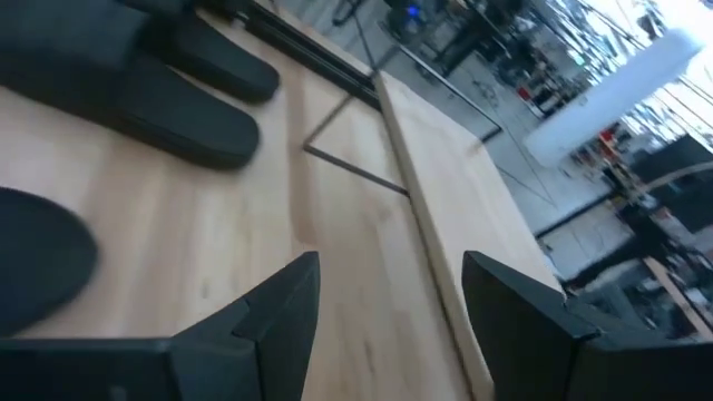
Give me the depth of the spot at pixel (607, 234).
About 3.26 m
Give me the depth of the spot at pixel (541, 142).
About 4.91 m
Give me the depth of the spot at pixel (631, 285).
About 2.51 m
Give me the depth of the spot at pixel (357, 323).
About 0.36 m
